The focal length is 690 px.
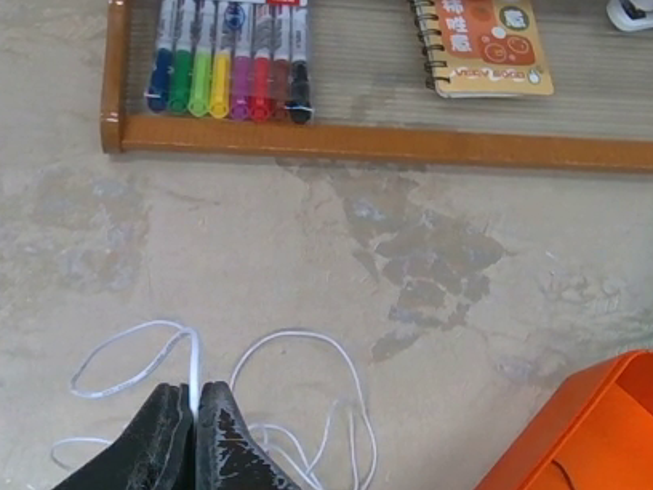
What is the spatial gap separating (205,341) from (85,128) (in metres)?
0.162

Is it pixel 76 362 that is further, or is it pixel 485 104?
pixel 485 104

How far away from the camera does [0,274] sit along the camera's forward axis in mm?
386

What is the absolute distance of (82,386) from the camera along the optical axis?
37.1cm

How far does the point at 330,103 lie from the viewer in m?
0.465

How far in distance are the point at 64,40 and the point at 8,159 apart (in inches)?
3.82

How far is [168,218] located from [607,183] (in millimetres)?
296

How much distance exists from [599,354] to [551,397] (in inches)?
1.74

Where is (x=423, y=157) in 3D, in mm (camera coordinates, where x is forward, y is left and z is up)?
(449, -59, 54)

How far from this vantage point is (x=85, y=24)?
0.464 metres

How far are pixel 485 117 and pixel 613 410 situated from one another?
0.668 ft

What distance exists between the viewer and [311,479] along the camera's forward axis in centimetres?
37.9

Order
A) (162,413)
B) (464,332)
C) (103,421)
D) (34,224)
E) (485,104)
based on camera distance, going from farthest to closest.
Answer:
(485,104) > (464,332) > (34,224) > (103,421) > (162,413)

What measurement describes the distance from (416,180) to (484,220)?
50 millimetres

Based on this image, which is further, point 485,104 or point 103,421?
point 485,104

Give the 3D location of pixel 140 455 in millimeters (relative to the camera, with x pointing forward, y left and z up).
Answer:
(94, 27, -30)

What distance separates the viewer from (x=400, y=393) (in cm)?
40.9

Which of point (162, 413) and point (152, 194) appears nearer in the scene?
point (162, 413)

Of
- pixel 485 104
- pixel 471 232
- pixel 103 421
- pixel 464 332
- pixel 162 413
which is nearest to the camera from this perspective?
pixel 162 413

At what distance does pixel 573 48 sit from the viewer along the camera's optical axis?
0.522m

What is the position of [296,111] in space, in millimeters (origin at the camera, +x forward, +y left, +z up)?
(428, 20, 81)

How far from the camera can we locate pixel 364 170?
1.516 ft

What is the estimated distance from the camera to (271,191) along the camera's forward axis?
0.443 meters
